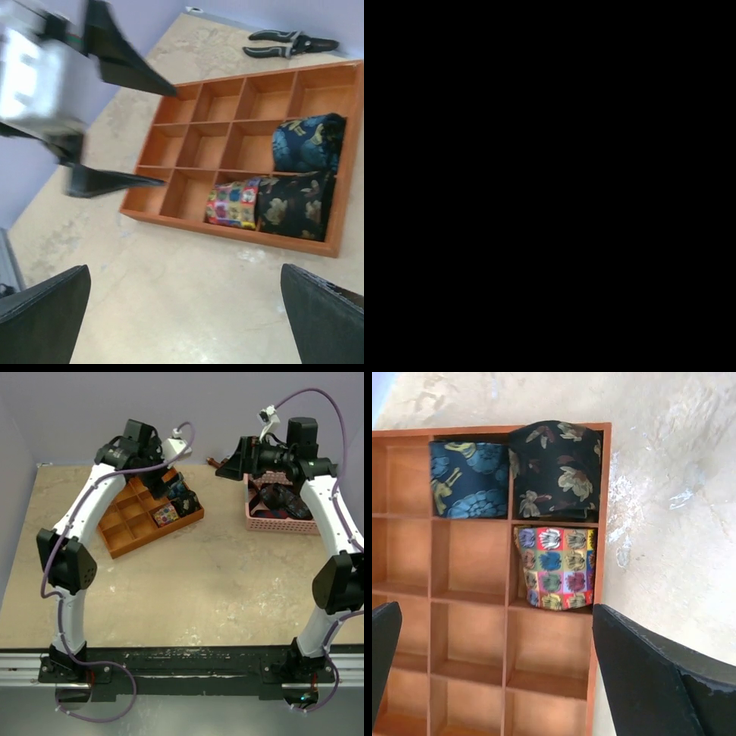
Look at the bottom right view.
(1) How far away is the orange tray at x=414, y=561 from the hand's fingertips, in millimeters? Number only.
Solution: 269
